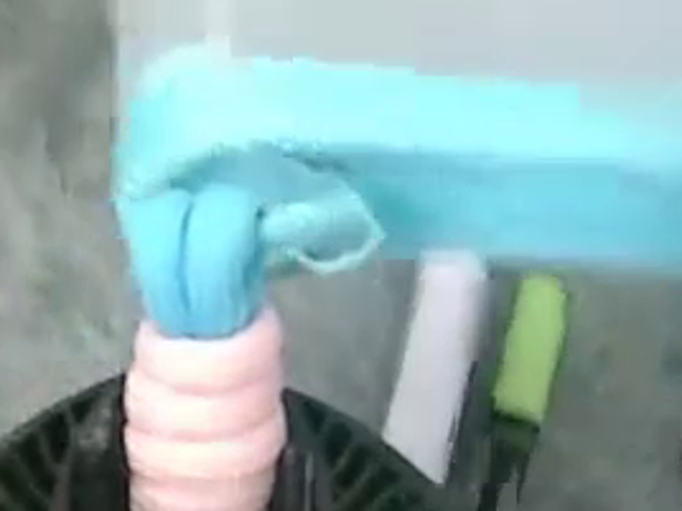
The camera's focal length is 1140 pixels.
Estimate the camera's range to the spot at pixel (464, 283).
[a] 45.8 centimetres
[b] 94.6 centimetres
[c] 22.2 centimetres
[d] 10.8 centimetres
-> [c]
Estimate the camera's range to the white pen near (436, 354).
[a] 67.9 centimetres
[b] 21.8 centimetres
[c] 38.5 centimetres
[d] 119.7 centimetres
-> [b]
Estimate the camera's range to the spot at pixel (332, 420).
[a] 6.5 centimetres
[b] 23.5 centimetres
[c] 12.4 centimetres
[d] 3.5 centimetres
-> [c]
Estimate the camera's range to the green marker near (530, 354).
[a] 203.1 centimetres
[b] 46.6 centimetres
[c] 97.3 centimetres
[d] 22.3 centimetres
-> [d]
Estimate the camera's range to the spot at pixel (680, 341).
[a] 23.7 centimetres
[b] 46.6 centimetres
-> [a]
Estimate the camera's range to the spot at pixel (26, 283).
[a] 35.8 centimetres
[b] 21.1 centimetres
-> [b]
